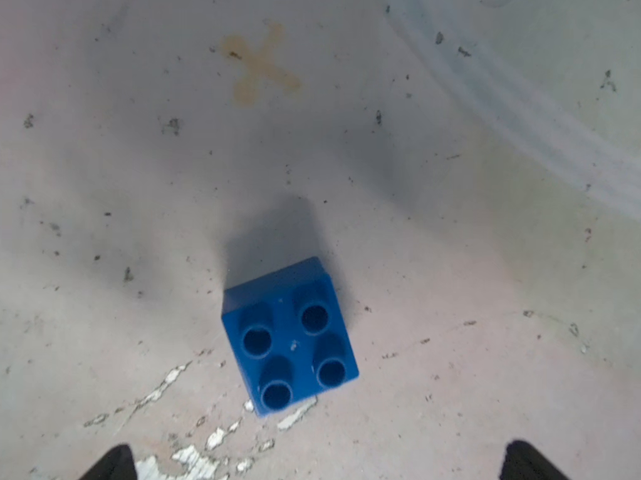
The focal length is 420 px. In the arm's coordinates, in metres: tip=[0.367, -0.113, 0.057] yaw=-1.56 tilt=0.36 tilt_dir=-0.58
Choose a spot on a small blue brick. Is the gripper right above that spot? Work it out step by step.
Small blue brick: pixel (289, 335)
Where the gripper would land: (300, 382)
Offset right in the picture ≈ -0.003 m
Offset up in the picture ≈ 0.013 m
Picture right, in the arm's axes = (cos(yaw), sin(yaw)) = (cos(-1.56), sin(-1.56)) = (0.011, -1.000)
Picture up, in the arm's axes = (-sin(yaw), cos(yaw)) = (1.000, 0.011)
Move = offset right · picture right + offset up · picture up = -0.003 · (0.011, -1.000) + 0.013 · (1.000, 0.011) = (0.013, 0.003) m
Target = tip + move = (0.367, -0.113) + (0.013, 0.003) = (0.380, -0.110) m
Length of the move = √(0.013² + 0.003²) = 0.013 m
Lined up (within 0.02 m)? 0.013 < 0.02, so yes
